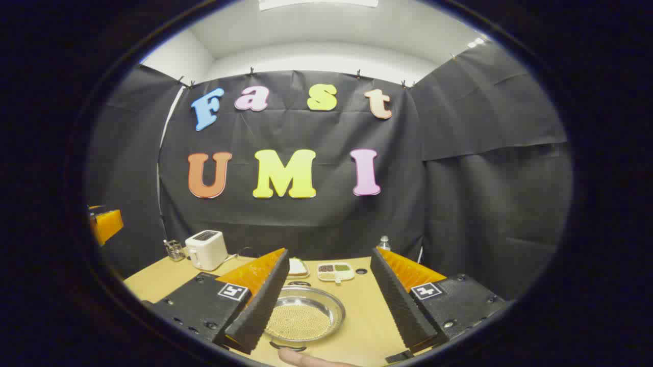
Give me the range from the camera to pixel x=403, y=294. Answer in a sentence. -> As far as I can tell, pixel x=403, y=294 is 6.3 centimetres from the camera.
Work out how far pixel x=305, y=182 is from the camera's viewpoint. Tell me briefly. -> The distance from the camera to pixel x=305, y=182 is 92.0 centimetres.
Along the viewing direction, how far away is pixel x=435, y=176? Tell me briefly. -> Measured from the camera, pixel x=435, y=176 is 83.2 centimetres away.
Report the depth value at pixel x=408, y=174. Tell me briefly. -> The camera is separated from pixel x=408, y=174 by 94.5 centimetres.
